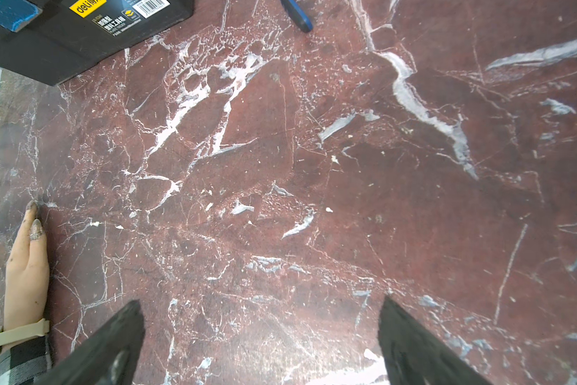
What two moves in the plane perpendicular to the gripper's axis would put the TCP in line with the beige strap seen at (33,330), in inches?
Move the gripper 11.9in left and 8.8in down.
How much farther forward along the tool axis is the beige strap seen at (33,330) than the fingertips, in inches?
Approximately 5.2in.
